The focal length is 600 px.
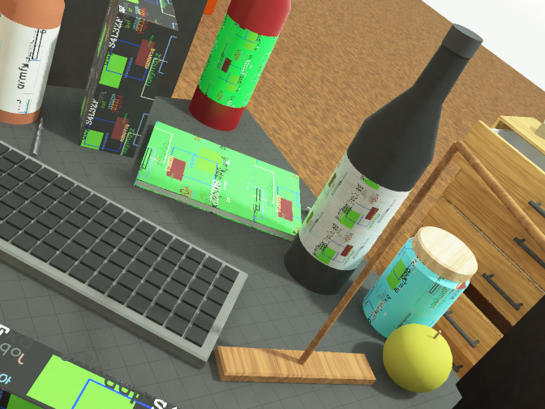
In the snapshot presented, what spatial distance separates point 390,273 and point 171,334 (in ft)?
0.804

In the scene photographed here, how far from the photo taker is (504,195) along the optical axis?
1.234 ft

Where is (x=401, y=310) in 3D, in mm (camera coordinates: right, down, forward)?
(131, 108, 621)

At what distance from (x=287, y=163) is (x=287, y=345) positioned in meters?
0.341

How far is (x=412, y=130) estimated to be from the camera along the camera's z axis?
0.556m

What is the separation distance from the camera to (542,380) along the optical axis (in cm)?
32.9

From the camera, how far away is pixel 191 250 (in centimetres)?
59.8

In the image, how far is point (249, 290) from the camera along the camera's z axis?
0.614 m

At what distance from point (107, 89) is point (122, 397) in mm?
355

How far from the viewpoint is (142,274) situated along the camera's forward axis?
54.3 cm

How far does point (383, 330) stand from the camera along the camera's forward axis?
63.9 cm

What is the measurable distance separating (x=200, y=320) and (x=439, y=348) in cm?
22.7

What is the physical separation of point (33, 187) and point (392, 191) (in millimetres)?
346

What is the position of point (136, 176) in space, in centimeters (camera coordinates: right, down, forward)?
(-15.6, -3.2, 68.1)

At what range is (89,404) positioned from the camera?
397mm

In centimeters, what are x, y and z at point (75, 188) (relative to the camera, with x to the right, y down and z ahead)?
(-19.8, -1.6, 59.5)

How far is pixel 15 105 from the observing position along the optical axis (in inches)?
25.44

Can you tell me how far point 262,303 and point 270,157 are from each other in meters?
0.297
